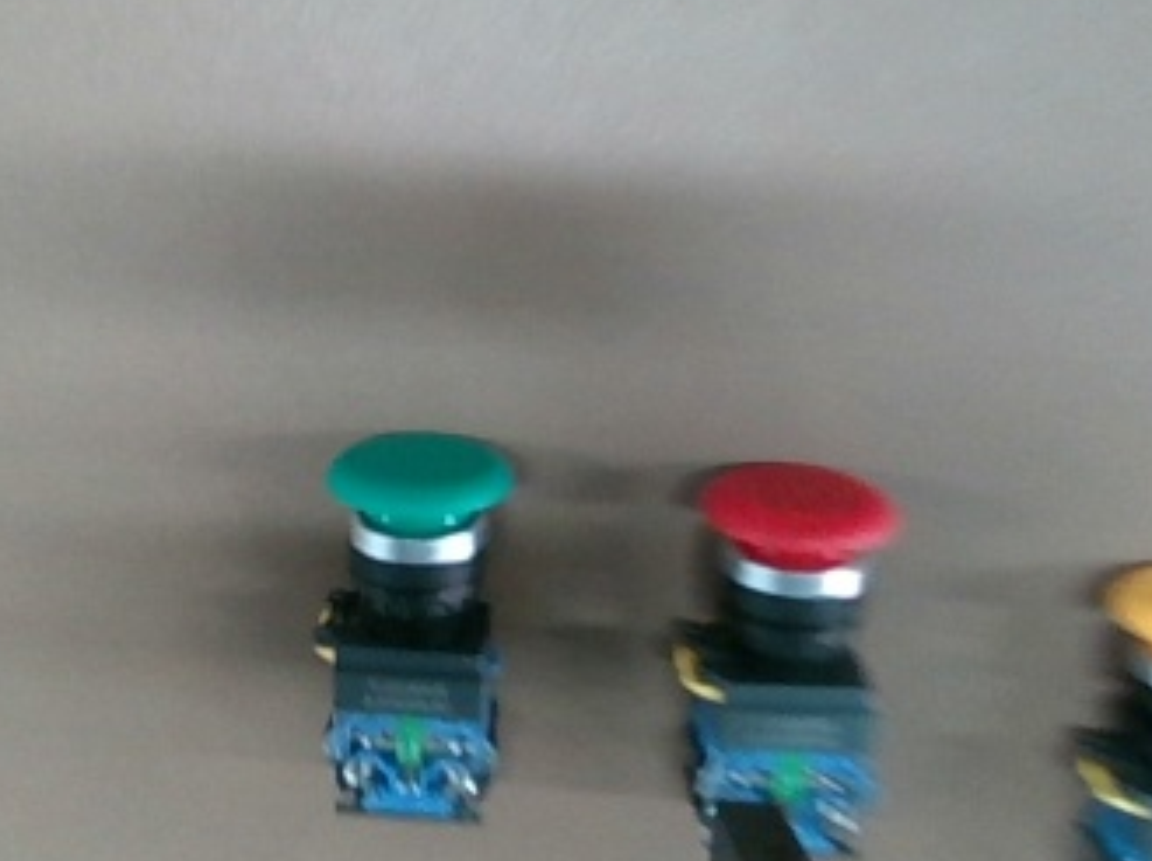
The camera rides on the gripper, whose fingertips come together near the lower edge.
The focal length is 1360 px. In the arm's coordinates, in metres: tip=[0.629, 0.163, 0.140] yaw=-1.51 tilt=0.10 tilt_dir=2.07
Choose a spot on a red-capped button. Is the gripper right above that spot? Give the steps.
Red-capped button: pixel (782, 512)
Spot straight below the gripper: (407, 547)
Offset right in the image ≈ 0.075 m
Offset up in the image ≈ 0.005 m
Image right, in the arm's axes = (cos(yaw), sin(yaw)) = (cos(-1.51), sin(-1.51)) = (0.061, -0.998)
Image up, in the arm's axes = (-sin(yaw), cos(yaw)) = (0.998, 0.061)
Move = offset right * image right + offset up * image up = 0.075 * (0.061, -0.998) + 0.005 * (0.998, 0.061) = (0.010, -0.075) m
Goal = tip + move = (0.629, 0.163) + (0.010, -0.075) = (0.639, 0.088) m
Length of the move = sqrt(0.010^2 + (-0.075)^2) = 0.076 m
Lined up (within 0.02 m)? 0.076 >= 0.02, so no
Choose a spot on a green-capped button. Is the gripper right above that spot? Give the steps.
Green-capped button: pixel (418, 484)
Spot straight below the gripper: (407, 547)
Offset right in the image ≈ 0.002 m
Offset up in the image ≈ 0.012 m
Image right, in the arm's axes = (cos(yaw), sin(yaw)) = (cos(-1.51), sin(-1.51)) = (0.061, -0.998)
Image up, in the arm's axes = (-sin(yaw), cos(yaw)) = (0.998, 0.061)
Move = offset right * image right + offset up * image up = 0.002 * (0.061, -0.998) + 0.012 * (0.998, 0.061) = (0.012, -0.001) m
Goal = tip + move = (0.629, 0.163) + (0.012, -0.001) = (0.641, 0.162) m
Length of the move = sqrt(0.012^2 + (-0.001)^2) = 0.012 m
Lined up (within 0.02 m)? 0.012 < 0.02, so yes
